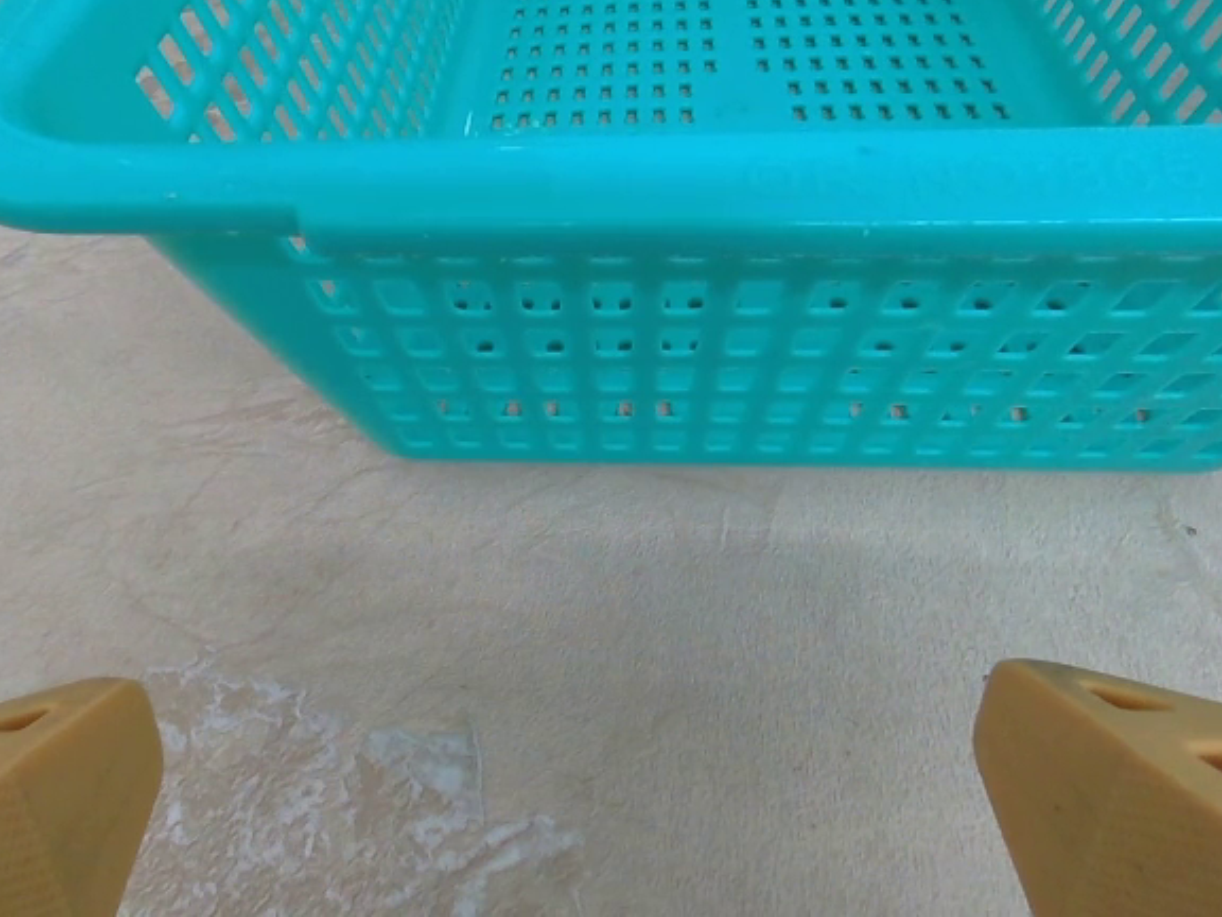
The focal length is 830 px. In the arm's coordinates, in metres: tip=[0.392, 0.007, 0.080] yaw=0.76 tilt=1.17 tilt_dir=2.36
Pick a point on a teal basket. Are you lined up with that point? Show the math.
Teal basket: at (567, 179)
Where the gripper would land if lowered vertically: (581, 844)
Offset right in the picture ≈ 0.003 m
Offset up in the picture ≈ 0.040 m
Picture right, in the arm's axes = (cos(yaw), sin(yaw)) = (cos(0.76), sin(0.76)) = (0.725, 0.689)
Picture up, in the arm's axes = (-sin(yaw), cos(yaw)) = (-0.689, 0.725)
Move = offset right × picture right + offset up × picture up = 0.003 × (0.725, 0.689) + 0.040 × (-0.689, 0.725) = (-0.025, 0.031) m
New position = tip + move = (0.392, 0.007) + (-0.025, 0.031) = (0.367, 0.038) m
Distance to move = √((-0.025)² + 0.031²) = 0.040 m
Lined up (within 0.02 m)? 0.040 ≥ 0.02, so no
